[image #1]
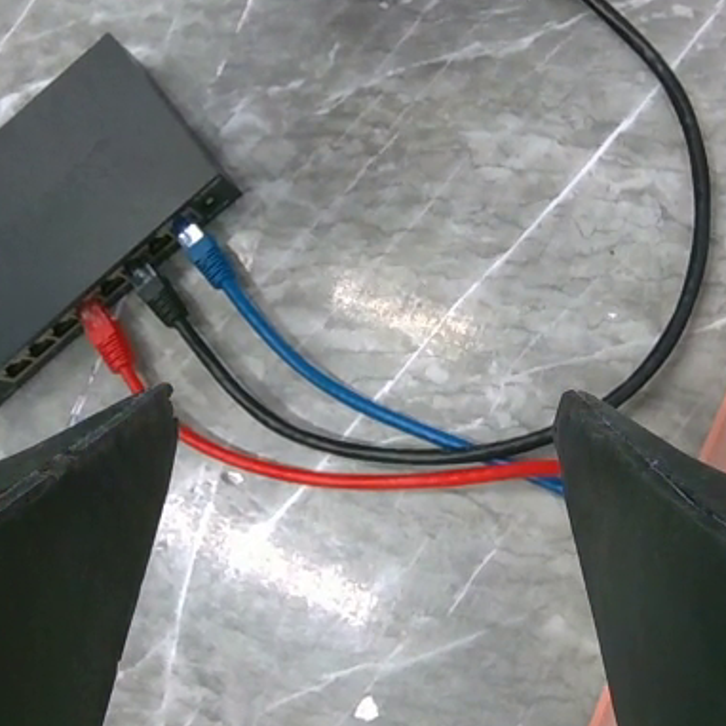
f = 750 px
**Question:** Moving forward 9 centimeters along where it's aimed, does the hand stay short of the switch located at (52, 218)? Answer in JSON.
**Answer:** {"answer": true}

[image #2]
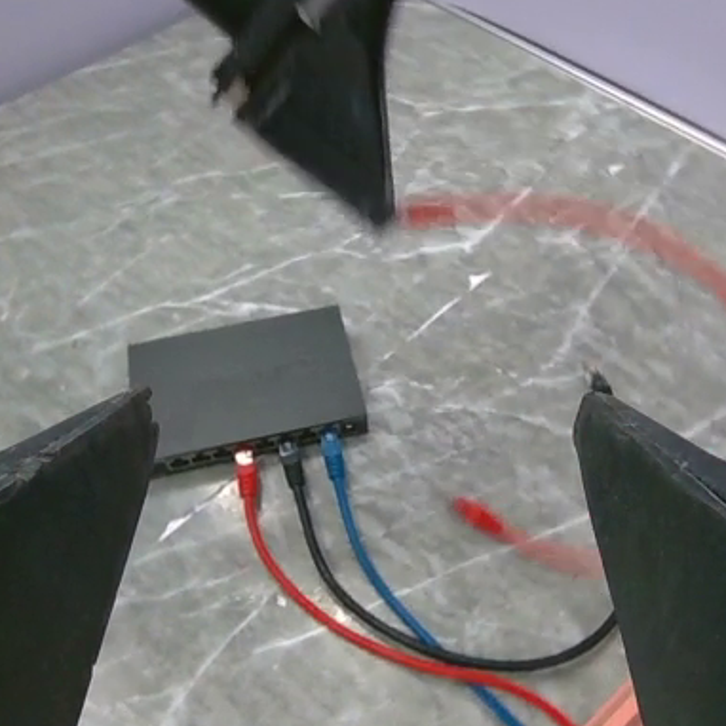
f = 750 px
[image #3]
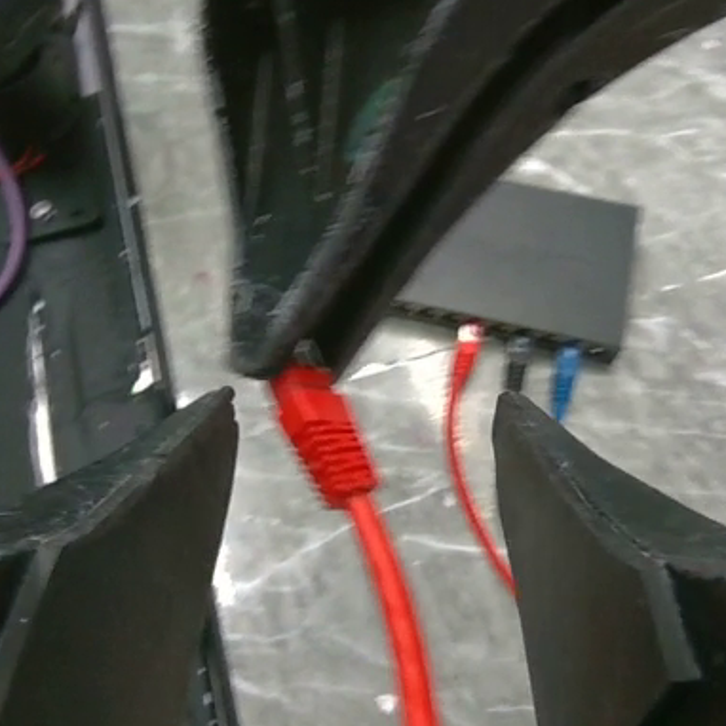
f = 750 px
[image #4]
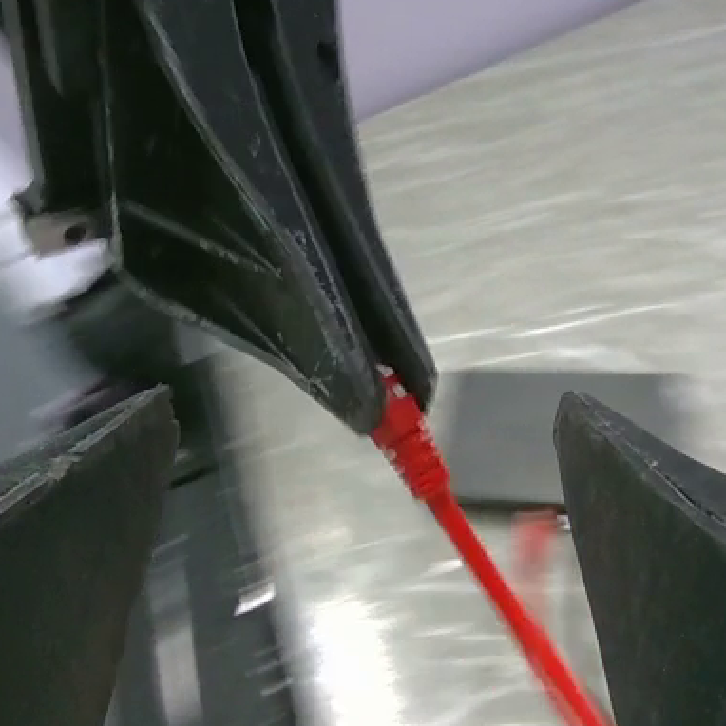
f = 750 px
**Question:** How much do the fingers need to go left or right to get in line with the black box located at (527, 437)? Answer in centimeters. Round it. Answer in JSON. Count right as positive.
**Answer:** {"right_cm": 10}

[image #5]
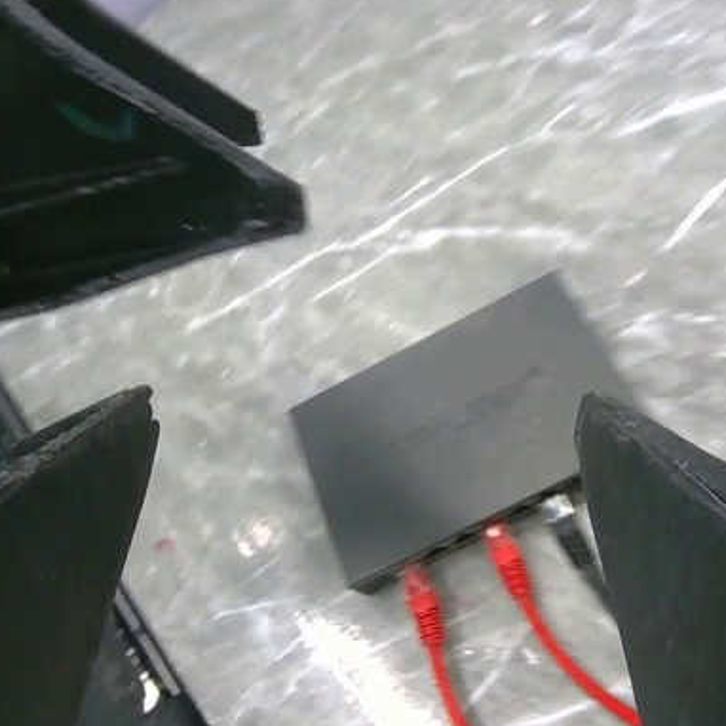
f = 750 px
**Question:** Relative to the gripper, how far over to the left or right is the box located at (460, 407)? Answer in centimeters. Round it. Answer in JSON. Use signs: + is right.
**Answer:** {"right_cm": 4}

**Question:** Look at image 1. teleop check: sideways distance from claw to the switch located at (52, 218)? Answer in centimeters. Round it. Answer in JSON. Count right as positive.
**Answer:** {"right_cm": -15}

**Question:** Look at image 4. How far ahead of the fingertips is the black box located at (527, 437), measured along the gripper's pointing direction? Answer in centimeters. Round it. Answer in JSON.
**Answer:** {"answer_cm": 18}

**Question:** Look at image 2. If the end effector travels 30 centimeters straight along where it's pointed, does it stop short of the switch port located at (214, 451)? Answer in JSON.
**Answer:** {"answer": false}

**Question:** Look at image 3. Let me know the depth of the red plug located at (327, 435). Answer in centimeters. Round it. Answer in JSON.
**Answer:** {"answer_cm": 14}

